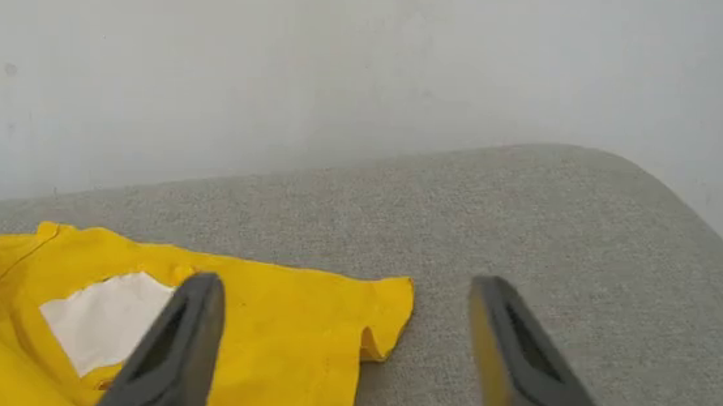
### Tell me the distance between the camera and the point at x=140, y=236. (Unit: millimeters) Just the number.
359

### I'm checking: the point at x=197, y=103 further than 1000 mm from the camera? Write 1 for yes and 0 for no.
0

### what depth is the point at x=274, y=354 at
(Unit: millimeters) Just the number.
255

